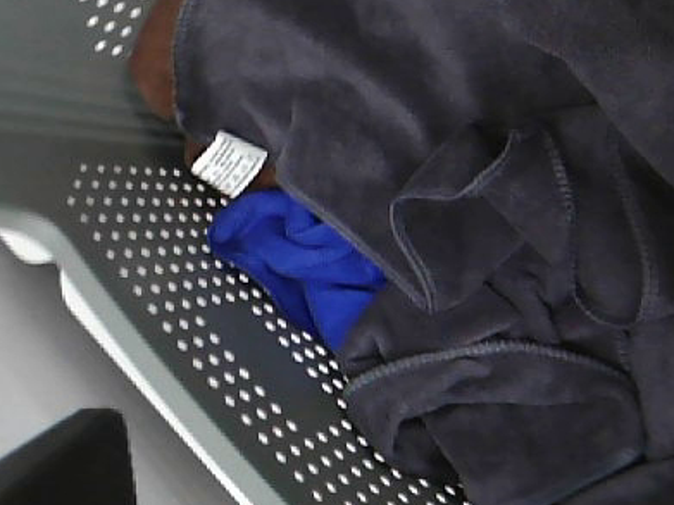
Considering only the image's vertical axis, the way the bright blue cloth at x=321, y=281 lies from the grey basket at x=42, y=143 is down.
Answer: to be horizontally centred in the photo, the dark charcoal towel at x=474, y=57 moves left.
With respect to the fingertips, the bright blue cloth at x=321, y=281 shows up on the left side of the frame.
Relative to the dark charcoal towel at x=474, y=57, the grey basket at x=42, y=143 is, in the camera's directions, 195mm to the left, 42mm down and 11mm back.
